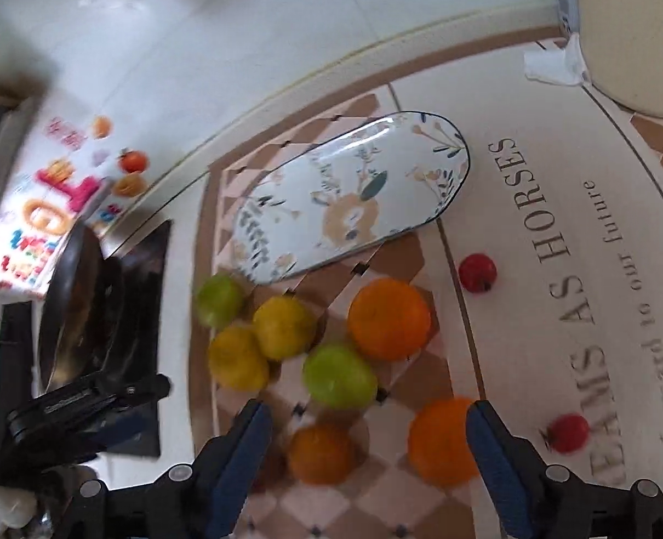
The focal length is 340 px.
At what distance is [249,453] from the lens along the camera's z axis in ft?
0.282

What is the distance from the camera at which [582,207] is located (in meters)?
0.233

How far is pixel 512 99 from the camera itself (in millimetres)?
310

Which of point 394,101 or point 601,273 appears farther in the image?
point 394,101

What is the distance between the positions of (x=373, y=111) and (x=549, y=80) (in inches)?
8.88

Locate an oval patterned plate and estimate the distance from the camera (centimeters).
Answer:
(353,206), 34.5 centimeters

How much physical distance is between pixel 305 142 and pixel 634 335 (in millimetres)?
438

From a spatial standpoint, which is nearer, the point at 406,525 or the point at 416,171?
the point at 406,525

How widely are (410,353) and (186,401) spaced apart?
302 millimetres

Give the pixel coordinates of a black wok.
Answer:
(74, 311)

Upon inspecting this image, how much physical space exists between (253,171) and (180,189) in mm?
203

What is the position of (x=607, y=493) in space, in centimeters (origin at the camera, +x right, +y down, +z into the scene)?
(7.1, 5.6, 5.0)

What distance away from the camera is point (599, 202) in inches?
8.88

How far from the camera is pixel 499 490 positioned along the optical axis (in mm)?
68

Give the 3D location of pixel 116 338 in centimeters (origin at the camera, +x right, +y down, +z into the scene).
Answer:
(-34.4, 9.4, 45.1)

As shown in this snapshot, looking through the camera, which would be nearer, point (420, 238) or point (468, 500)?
point (468, 500)

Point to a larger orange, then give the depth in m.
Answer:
[443,441], 0.187 m

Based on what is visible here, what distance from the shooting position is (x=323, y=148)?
0.380 m

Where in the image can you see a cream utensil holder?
(644, 26)

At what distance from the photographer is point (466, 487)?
0.654 feet

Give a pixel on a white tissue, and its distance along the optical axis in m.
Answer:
[556, 62], 0.288 m

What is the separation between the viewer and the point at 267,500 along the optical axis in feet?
0.905
